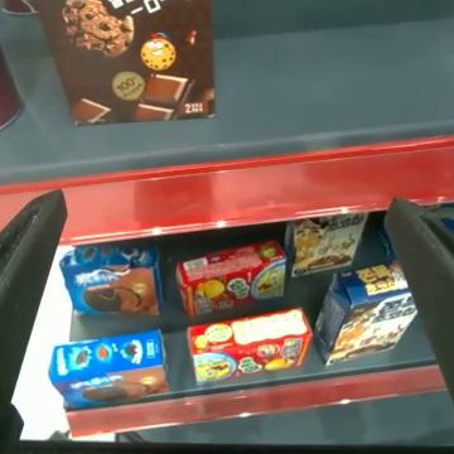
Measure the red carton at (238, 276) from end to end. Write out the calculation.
Physical size ≈ 15.7 cm
Opposite edges: (182, 289), (285, 266)
Size in the image = √((285 - 182)² + (289 - 266)²) = 106 px
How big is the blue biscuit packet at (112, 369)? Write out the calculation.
Physical size ≈ 14.4 cm
Opposite edges: (51, 378), (163, 362)
Size in the image = √((163 - 51)² + (378 - 362)²) = 113 px
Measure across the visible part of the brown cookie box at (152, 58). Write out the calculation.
Physical size ≈ 9.7 cm
Opposite edges: (56, 62), (213, 57)
Size in the image = √((213 - 56)² + (62 - 57)²) = 157 px
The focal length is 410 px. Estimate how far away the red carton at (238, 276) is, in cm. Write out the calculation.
Distance = focal length × physical size / size in the image = 410 × 15.7 / 106 = 60.7 cm
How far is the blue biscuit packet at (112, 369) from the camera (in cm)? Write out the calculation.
Distance = focal length × physical size / size in the image = 410 × 14.4 / 113 = 52.2 cm
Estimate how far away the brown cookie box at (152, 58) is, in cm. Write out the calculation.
Distance = focal length × physical size / size in the image = 410 × 9.7 / 157 = 25.3 cm
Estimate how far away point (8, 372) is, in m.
0.088
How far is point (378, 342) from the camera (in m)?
0.572
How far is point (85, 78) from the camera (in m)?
0.261
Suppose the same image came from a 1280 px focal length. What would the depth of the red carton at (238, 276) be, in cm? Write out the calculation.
Distance = focal length × physical size / size in the image = 1280 × 15.7 / 106 = 189.6 cm
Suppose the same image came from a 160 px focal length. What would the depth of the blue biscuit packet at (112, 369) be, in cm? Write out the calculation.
Distance = focal length × physical size / size in the image = 160 × 14.4 / 113 = 20.4 cm
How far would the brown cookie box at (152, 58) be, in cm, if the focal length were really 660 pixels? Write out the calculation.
Distance = focal length × physical size / size in the image = 660 × 9.7 / 157 = 40.8 cm
